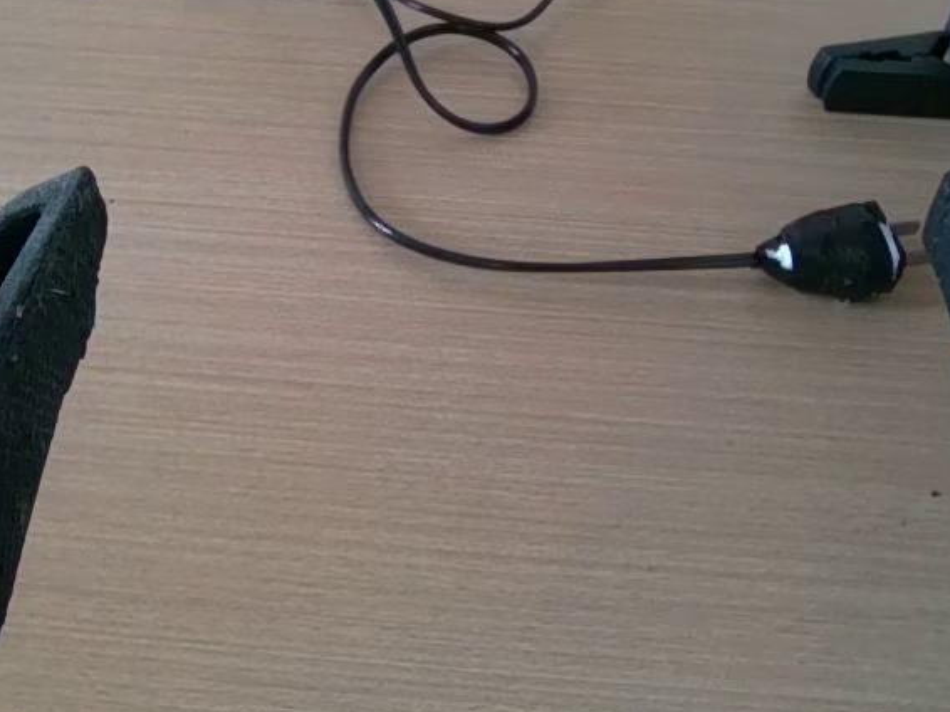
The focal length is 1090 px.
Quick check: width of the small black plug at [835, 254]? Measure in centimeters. 2.9 cm
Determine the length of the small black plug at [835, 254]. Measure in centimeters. 4.4 cm
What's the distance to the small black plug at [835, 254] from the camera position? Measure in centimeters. 35.4 cm
